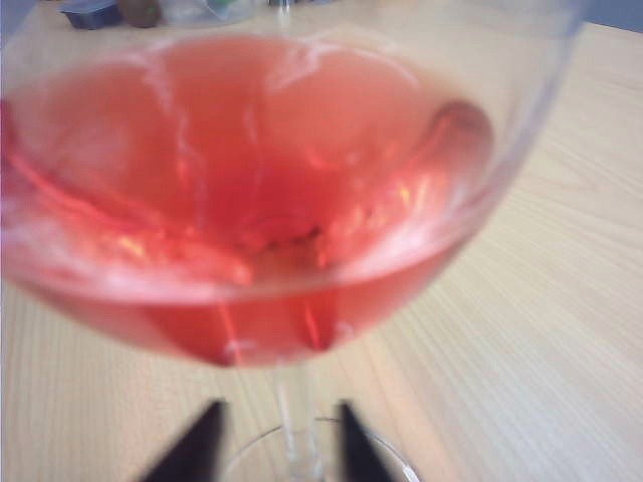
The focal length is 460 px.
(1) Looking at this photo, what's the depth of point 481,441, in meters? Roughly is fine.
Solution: 0.16
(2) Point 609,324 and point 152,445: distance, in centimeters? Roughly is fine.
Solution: 19
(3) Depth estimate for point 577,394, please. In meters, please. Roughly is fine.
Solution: 0.17
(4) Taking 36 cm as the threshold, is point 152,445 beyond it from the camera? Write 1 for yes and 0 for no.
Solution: 0
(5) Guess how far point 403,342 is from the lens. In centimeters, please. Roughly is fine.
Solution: 20
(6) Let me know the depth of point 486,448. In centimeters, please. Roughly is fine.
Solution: 16
